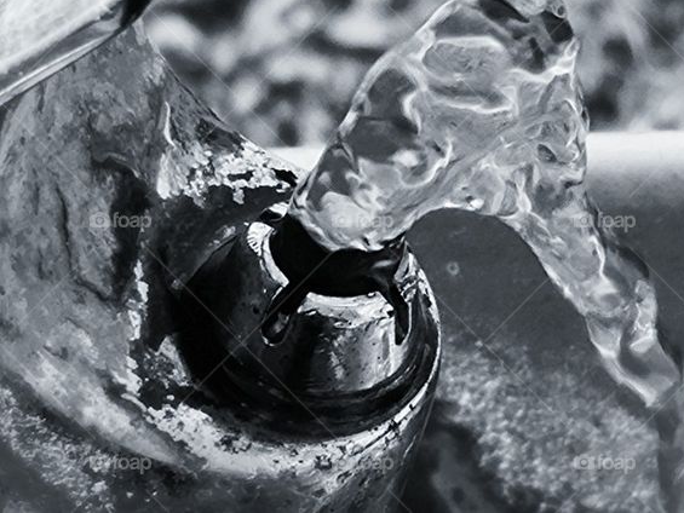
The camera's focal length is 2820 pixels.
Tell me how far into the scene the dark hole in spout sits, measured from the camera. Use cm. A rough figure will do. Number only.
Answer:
36
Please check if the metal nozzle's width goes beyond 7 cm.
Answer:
Nope.
